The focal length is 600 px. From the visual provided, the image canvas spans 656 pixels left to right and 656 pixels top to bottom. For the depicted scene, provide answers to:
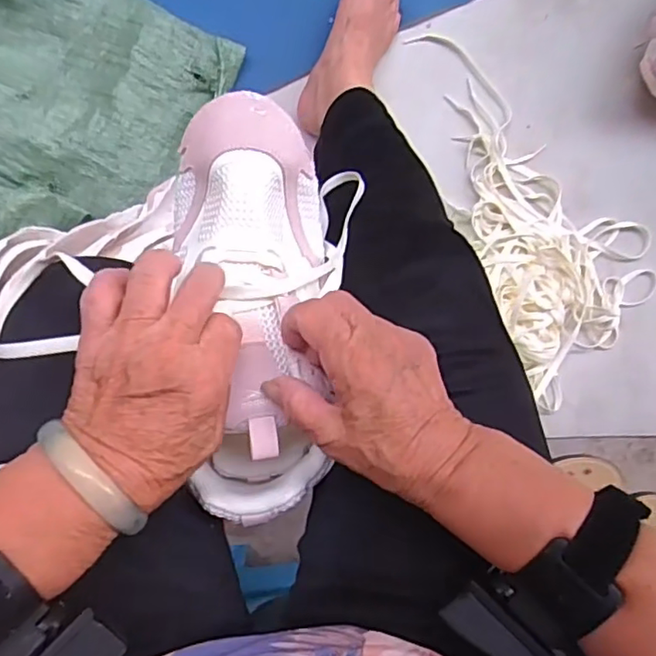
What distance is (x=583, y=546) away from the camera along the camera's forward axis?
10.01 inches

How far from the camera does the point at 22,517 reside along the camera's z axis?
0.25m

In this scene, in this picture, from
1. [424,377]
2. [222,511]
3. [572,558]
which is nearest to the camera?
[572,558]

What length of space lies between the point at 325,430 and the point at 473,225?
44.9 centimetres

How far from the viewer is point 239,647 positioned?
0.30 metres

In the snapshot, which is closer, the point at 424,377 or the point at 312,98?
the point at 424,377

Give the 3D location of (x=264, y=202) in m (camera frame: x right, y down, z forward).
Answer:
(-0.037, -0.074, 0.349)

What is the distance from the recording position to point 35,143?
642 millimetres

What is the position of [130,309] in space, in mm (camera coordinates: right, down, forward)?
(-95, -9, 285)

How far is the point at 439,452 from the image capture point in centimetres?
28.6

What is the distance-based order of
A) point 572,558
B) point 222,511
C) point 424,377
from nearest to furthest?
point 572,558 < point 424,377 < point 222,511

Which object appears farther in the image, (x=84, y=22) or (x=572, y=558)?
(x=84, y=22)

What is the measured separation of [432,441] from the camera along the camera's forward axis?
287 mm

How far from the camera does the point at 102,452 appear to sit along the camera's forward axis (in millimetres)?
269

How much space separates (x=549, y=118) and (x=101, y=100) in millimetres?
505

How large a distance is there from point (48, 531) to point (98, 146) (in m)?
0.51

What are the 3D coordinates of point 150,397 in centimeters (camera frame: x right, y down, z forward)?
(-8.1, 3.2, 27.3)

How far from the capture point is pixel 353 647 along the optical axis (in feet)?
0.96

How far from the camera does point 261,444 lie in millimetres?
340

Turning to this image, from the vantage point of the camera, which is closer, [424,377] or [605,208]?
[424,377]

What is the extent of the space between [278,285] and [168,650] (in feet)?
0.66

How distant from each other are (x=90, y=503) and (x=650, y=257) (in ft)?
2.13

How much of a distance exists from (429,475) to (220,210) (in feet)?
0.62
